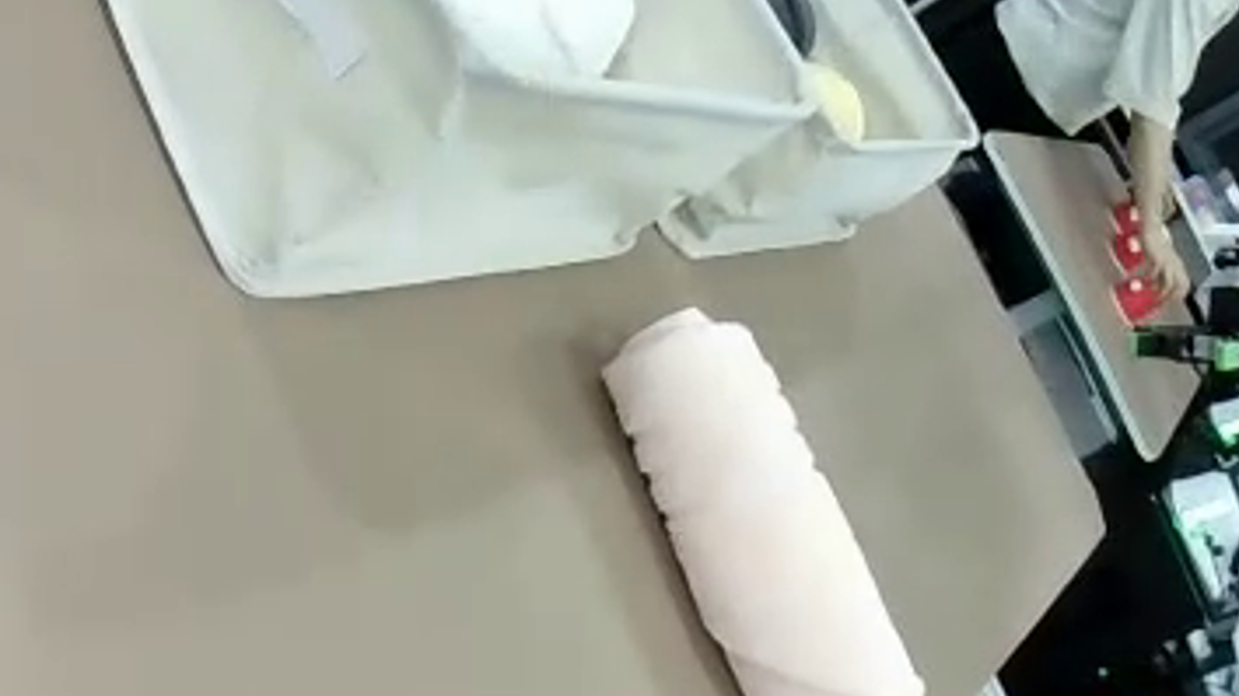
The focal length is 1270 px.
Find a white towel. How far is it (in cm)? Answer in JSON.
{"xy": [782, 582], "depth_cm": 53.1}
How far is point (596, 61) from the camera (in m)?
0.61
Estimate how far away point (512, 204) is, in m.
0.50
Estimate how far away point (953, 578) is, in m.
0.78
